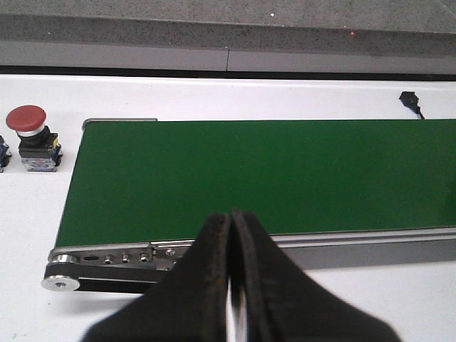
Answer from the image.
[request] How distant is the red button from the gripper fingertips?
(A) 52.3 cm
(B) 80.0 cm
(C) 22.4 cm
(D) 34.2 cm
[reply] D
